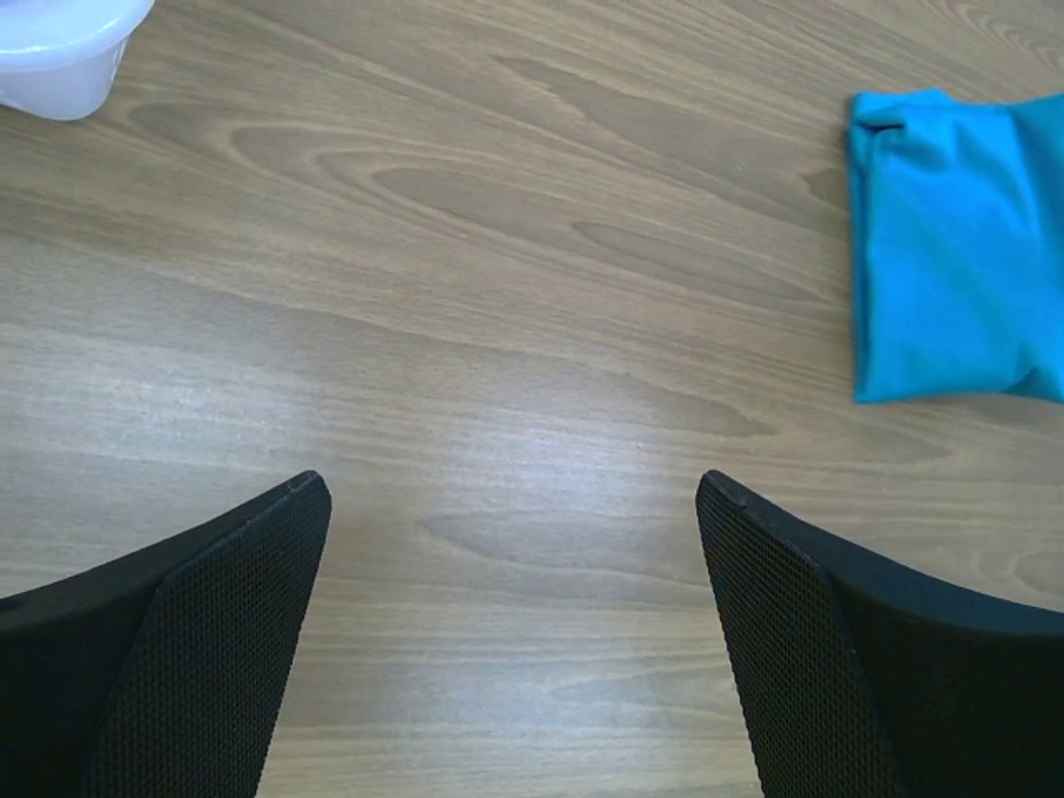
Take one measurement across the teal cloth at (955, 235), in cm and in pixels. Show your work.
Actual size ≈ 17.9 cm
Edge pixels: (955, 102), (955, 393)
Apparent size = 393 - 102 = 291 px
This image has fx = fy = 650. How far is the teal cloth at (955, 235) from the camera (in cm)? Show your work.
Distance = focal length * actual size / apparent size = 650 * 17.9 / 291 = 40.0 cm
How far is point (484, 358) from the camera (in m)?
0.29
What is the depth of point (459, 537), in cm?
27.5
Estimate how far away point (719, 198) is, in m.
0.35
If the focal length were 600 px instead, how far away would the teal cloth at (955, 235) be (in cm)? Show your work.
Distance = focal length * actual size / apparent size = 600 * 17.9 / 291 = 36.9 cm
